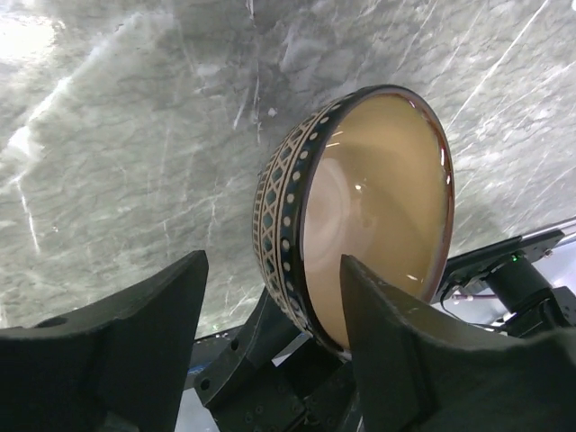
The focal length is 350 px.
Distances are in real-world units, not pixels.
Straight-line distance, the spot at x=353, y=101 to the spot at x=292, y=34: 7 centimetres.
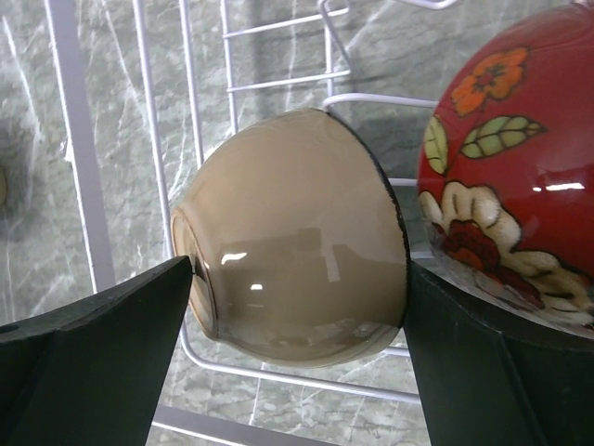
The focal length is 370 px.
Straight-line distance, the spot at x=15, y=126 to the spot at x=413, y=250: 35 centimetres.
